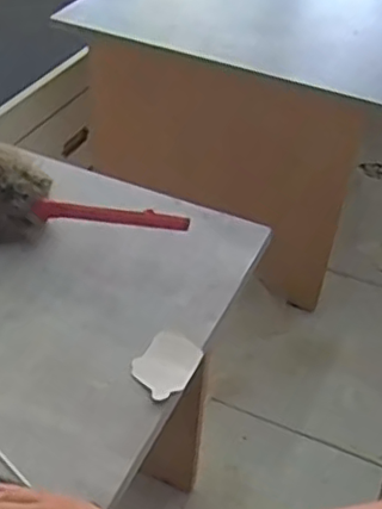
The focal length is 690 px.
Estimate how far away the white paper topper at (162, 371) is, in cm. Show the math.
Edge pixels: (200, 348), (151, 400)
Physical span: about 6.1 cm
Span in pixels = sqrt((200 - 151)^2 + (400 - 348)^2) = 71 px
Depth = focal length * physical span / span in pixels = 690 * 6.1 / 71 = 59.3 cm
